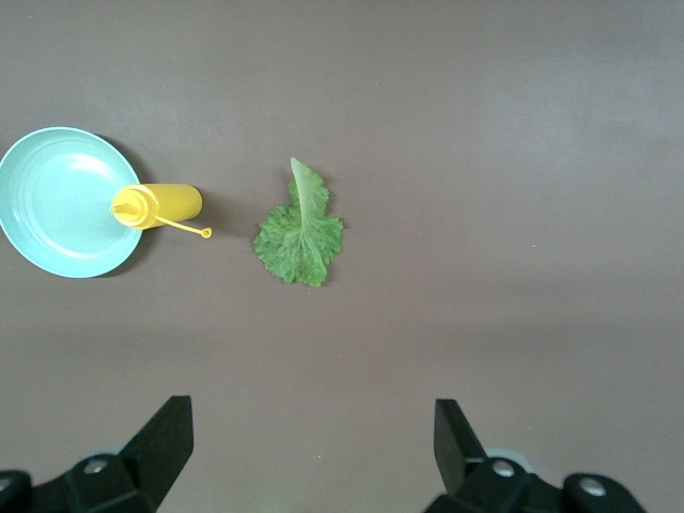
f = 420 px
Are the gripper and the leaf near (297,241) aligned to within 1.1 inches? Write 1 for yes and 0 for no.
0
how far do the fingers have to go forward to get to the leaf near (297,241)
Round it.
41 centimetres.
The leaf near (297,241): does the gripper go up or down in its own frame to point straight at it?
Up.
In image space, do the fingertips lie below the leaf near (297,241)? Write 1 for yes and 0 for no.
1.
